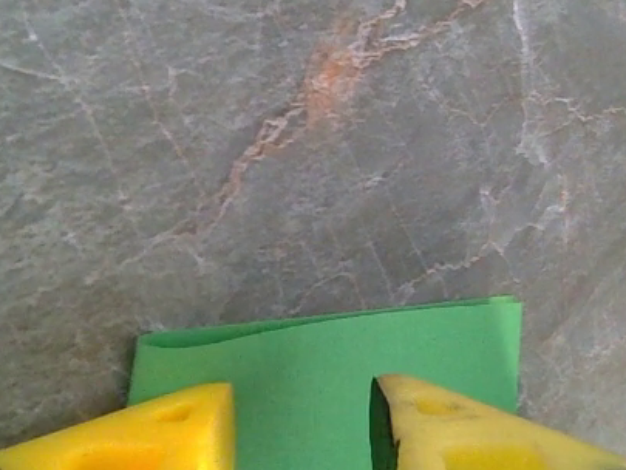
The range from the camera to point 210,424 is 79 mm.
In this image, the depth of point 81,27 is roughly 78 mm.
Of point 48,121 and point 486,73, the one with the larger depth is point 486,73.
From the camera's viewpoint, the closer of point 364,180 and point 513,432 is point 513,432.
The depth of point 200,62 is 90 mm.
